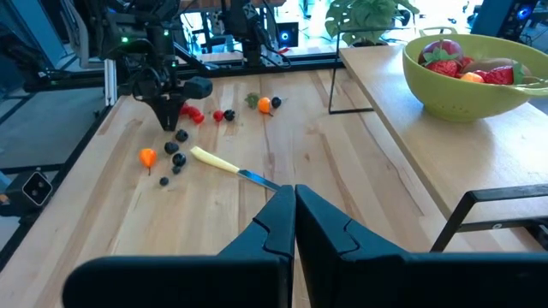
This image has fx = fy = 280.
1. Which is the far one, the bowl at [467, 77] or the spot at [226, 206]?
It would be the spot at [226, 206].
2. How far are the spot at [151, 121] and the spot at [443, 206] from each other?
Best guess: 58.4 centimetres.
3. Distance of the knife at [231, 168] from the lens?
About 49.2 centimetres from the camera.
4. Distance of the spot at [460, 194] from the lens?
I'd estimate 25.4 centimetres.
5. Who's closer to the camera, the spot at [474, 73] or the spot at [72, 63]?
That would be the spot at [474, 73].
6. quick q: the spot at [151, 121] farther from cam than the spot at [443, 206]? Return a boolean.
True
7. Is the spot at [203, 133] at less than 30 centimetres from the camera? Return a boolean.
False
